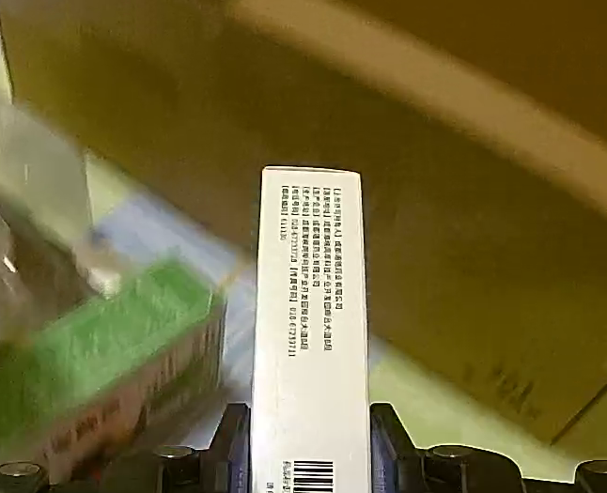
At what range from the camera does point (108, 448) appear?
0.239m

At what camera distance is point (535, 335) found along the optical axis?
0.239m

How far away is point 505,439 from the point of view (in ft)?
0.914

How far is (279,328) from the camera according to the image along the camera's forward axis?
12.9 cm

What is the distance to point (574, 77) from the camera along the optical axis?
0.385 m

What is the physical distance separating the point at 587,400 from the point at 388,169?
11.3 cm

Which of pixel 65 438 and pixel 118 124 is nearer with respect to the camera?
pixel 65 438

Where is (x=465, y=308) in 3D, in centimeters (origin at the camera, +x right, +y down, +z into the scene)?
(5.9, 2.3, 25.2)

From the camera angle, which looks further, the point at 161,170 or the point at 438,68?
the point at 438,68

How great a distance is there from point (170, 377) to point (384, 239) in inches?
3.61

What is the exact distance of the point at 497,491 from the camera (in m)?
0.083

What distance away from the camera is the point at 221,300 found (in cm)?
24.3

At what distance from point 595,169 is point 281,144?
0.222m

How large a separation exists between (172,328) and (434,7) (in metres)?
0.281

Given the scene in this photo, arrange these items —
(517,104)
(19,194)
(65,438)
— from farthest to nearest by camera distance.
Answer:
(517,104), (19,194), (65,438)

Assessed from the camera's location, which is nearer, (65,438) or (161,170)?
(65,438)

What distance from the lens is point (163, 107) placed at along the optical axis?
286mm

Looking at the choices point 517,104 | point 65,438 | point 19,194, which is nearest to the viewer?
point 65,438

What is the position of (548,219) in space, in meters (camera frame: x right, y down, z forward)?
(0.073, -0.008, 0.203)

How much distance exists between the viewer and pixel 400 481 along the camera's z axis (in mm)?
98

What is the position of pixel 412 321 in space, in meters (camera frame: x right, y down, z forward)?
(0.043, 0.030, 0.277)

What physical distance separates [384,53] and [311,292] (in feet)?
1.074

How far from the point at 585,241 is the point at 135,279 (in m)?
0.150
